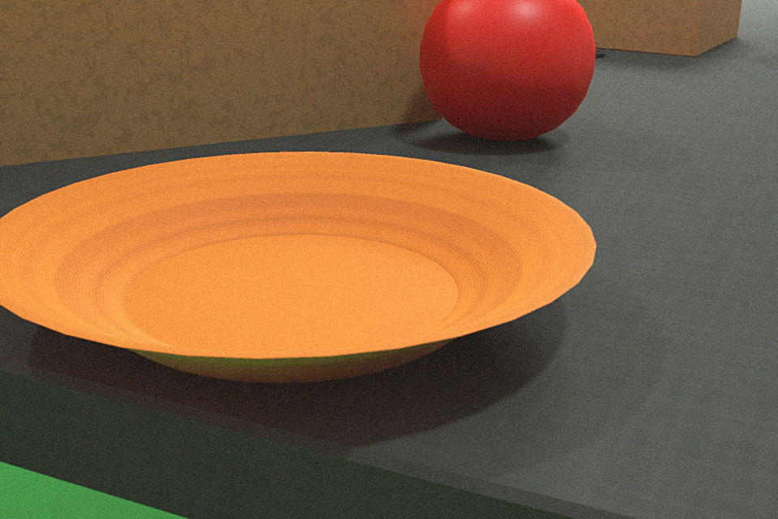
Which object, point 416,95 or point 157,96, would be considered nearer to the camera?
point 157,96

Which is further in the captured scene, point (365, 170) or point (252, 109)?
point (252, 109)

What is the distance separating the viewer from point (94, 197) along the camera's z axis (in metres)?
0.302

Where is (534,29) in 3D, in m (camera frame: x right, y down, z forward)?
(0.059, -0.094, 0.409)

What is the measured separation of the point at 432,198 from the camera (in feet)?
1.045

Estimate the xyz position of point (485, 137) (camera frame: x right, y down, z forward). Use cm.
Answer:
(4.3, -5.4, 44.3)

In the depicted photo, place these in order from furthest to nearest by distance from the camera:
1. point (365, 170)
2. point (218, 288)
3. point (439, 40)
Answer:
point (439, 40)
point (365, 170)
point (218, 288)

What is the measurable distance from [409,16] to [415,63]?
0.88 inches

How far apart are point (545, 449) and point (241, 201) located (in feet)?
0.507

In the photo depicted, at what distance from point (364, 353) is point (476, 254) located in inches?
3.73

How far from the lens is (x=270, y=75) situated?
446 mm

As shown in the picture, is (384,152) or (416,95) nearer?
(384,152)

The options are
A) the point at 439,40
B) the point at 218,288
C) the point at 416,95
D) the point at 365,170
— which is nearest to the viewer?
the point at 218,288

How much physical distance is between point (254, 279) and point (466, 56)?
176mm

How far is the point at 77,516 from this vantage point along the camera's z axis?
1677 mm

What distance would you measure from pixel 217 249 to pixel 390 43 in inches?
7.81

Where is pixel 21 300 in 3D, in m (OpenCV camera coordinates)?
(-0.082, 0.009, 0.224)

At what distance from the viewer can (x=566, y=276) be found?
0.236 meters

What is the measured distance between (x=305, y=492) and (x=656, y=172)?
0.246m

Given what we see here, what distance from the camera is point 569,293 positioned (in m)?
0.283

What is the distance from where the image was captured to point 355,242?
310 millimetres

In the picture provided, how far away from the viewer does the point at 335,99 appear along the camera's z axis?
0.464 m

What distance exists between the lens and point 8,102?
399mm
